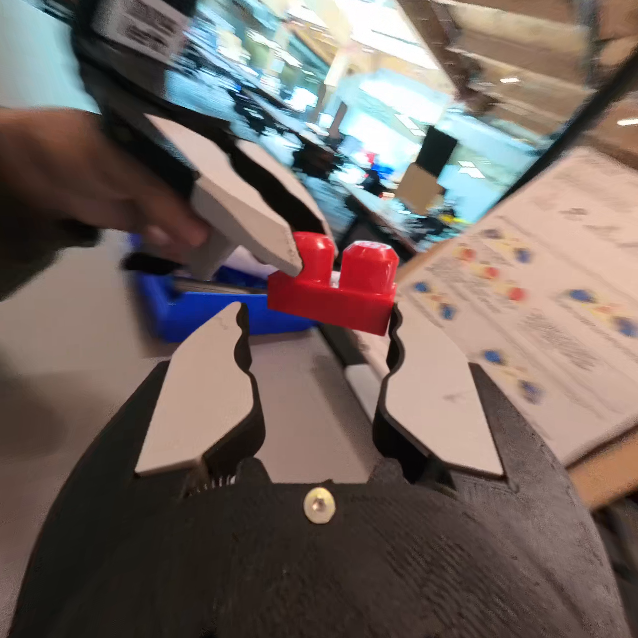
How far is the spot at pixel [31, 475] from me, looking through this camera? Use metres. Answer: 0.212 m
Does the spot at pixel [370, 222] appear deeper in the image than the spot at pixel [608, 625]? Yes or no? Answer: Yes
Can you tell if the spot at pixel [243, 31] is more than 2 m away from the camera? Yes or no? Answer: Yes
How far back from the lens is the spot at pixel [590, 445]? Use metres. Answer: 0.282 m
what depth is the spot at pixel [627, 515] at
Use metres. Answer: 2.051 m
How far is the spot at pixel [184, 165] from where the picture was taken? Use metres. Answer: 0.108 m
The spot at pixel [608, 625] to the spot at pixel [243, 31], how far? Use metres. Answer: 6.749 m
Find the distance between the spot at pixel [370, 222] and the spot at pixel [31, 475]. Use metres. Answer: 2.139 m
